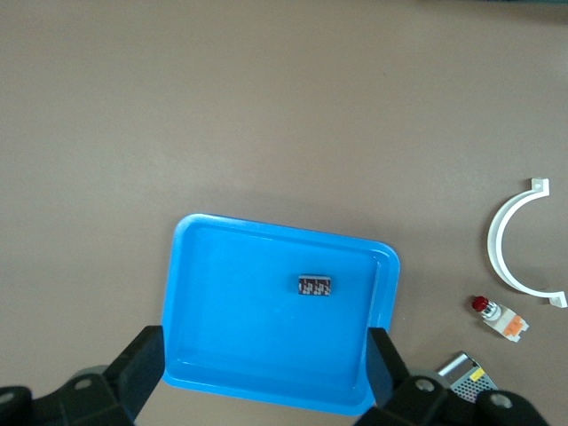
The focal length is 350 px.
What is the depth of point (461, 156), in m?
0.527
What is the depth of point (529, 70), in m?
0.522
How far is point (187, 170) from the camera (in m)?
0.528
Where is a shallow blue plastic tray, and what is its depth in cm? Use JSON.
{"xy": [245, 337], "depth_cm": 53.6}
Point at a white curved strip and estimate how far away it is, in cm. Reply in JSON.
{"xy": [541, 190], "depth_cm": 50.8}
